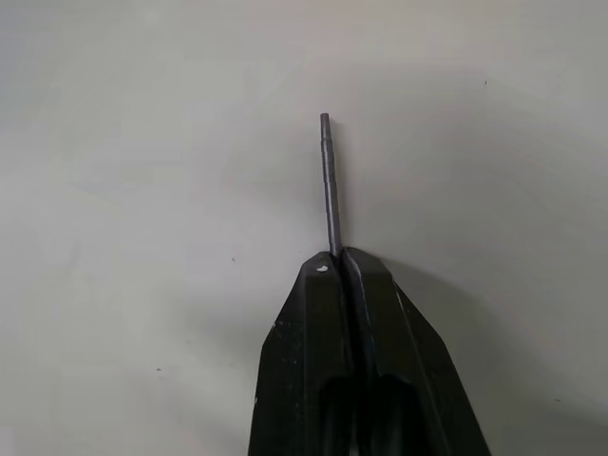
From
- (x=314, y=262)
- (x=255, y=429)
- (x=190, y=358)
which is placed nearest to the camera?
(x=255, y=429)

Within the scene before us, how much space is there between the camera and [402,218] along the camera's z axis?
10.5 cm

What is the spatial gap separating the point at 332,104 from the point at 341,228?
3.8cm

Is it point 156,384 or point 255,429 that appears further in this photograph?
point 156,384

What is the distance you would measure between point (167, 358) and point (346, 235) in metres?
0.065

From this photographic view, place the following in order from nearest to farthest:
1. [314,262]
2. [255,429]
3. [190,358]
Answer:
[255,429] → [314,262] → [190,358]

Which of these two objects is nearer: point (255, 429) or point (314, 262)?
point (255, 429)

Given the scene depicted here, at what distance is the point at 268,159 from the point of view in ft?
0.374

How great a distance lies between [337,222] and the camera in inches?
4.07

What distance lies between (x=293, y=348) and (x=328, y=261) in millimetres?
28

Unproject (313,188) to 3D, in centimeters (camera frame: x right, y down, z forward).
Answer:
(0.4, -1.1, 11.0)

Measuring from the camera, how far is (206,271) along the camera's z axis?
113mm

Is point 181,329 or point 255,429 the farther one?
point 181,329

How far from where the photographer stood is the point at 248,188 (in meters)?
0.114

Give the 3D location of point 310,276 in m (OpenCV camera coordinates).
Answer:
(0.002, 0.011, 0.078)

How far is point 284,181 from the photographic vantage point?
4.41 inches

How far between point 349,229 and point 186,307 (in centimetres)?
5.4

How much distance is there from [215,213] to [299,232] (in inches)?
1.07

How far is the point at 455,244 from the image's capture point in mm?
102

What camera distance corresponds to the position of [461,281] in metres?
0.099

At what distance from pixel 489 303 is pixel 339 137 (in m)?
0.062

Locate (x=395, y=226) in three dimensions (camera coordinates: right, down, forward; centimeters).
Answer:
(2.7, 0.0, 10.5)

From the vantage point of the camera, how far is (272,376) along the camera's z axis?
0.200 ft
